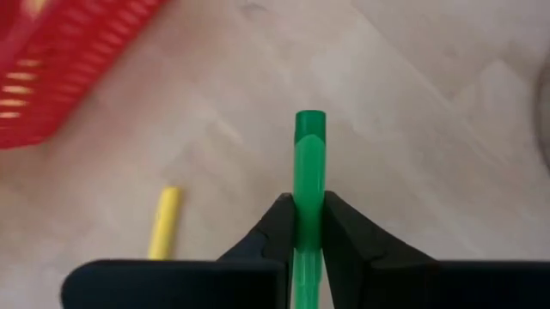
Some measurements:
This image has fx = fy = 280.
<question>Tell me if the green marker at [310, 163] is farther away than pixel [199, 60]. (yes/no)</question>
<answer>no</answer>
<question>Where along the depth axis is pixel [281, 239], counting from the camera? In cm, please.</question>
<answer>Depth: 6.8 cm.</answer>
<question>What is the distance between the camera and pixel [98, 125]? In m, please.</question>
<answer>I'd estimate 0.166 m.</answer>
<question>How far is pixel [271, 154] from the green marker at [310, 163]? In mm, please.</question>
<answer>65 mm or so.</answer>
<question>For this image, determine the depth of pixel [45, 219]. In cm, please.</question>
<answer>It's 16.6 cm away.</answer>
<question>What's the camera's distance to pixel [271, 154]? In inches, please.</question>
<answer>6.2 in.</answer>
